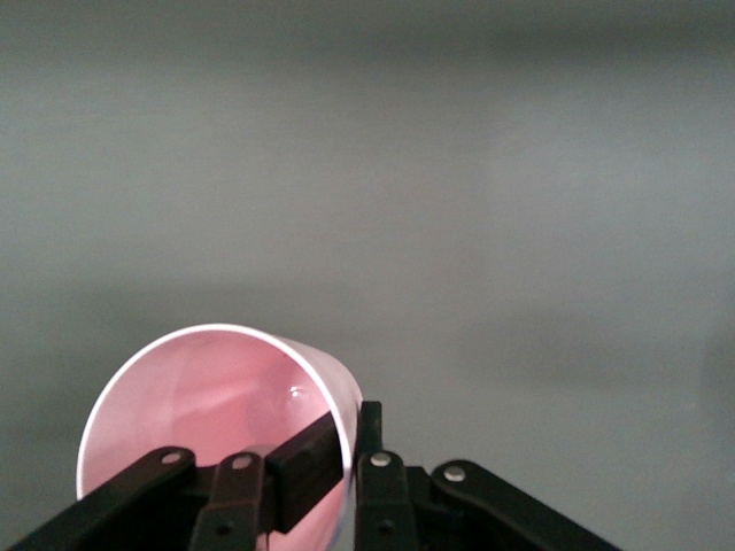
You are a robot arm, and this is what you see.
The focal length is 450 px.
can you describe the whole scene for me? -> a black two-fingered gripper is holding a cup by its side, with one finger inside the cup and the other outside. the cup is pink inside with a pale rim. behind it is a plain, blurry grey surface with a few soft shadows.
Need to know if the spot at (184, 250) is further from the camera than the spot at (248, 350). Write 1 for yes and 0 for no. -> 1
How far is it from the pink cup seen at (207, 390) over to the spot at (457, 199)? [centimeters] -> 26.2 centimetres
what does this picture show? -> it shows a black gripper grasping the wall of a pink cup in front of a plain grey background.
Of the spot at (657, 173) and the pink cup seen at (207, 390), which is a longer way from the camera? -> the spot at (657, 173)
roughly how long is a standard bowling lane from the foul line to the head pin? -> about 60 feet, or 18 metres
